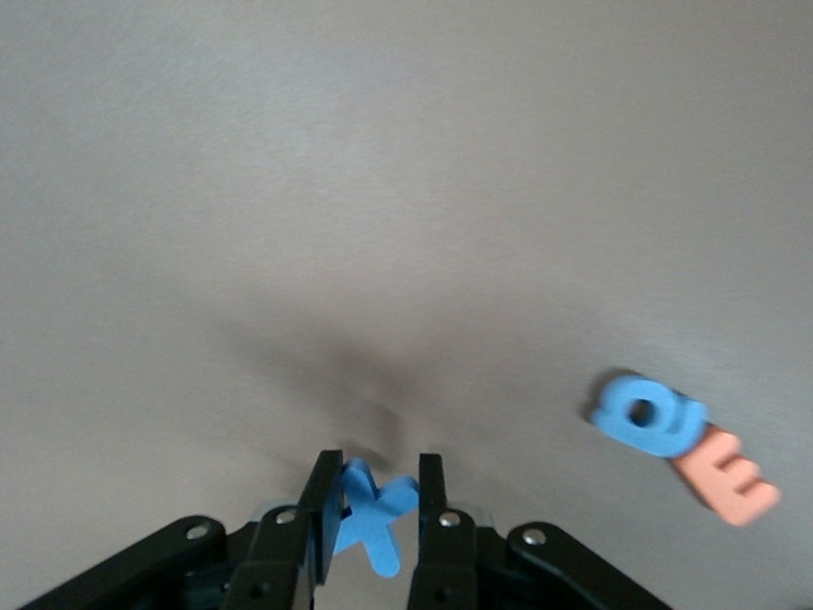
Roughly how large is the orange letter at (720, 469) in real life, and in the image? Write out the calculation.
True span ~ 3.4 cm
Opposite edges: (699, 444), (760, 514)
Span in pixels = sqrt((760 - 699)**2 + (514 - 444)**2) = 93 px
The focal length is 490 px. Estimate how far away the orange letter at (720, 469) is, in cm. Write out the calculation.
Depth = focal length * true span / span in pixels = 490 * 3.4 / 93 = 17.9 cm
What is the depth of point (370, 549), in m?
0.154
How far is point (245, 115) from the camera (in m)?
0.163
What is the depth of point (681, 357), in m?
0.173
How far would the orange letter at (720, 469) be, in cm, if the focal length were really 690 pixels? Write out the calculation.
Depth = focal length * true span / span in pixels = 690 * 3.4 / 93 = 25.2 cm
